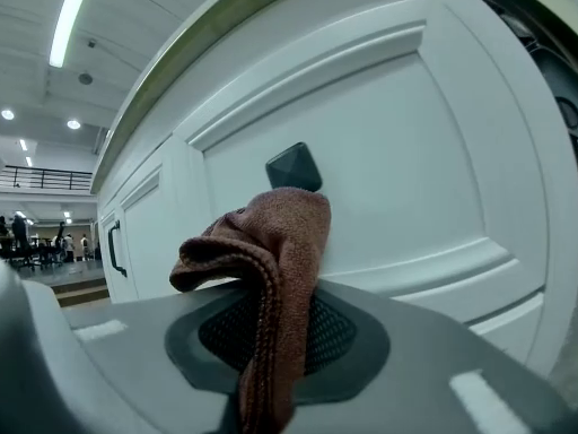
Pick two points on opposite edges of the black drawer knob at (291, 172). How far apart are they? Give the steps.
True size ≈ 2.9 cm
Edges: (270, 181), (315, 163)
Apparent size = √((315 − 270)² + (181 − 163)²) = 48 px
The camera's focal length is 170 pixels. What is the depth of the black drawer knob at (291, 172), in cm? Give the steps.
Depth = focal length × true size ÷ apparent size = 170 × 2.9 ÷ 48 = 10.3 cm
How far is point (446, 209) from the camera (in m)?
0.07
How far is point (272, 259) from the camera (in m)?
0.08
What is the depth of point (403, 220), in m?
0.09
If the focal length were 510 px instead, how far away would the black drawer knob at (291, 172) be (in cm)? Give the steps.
Depth = focal length × true size ÷ apparent size = 510 × 2.9 ÷ 48 = 30.8 cm
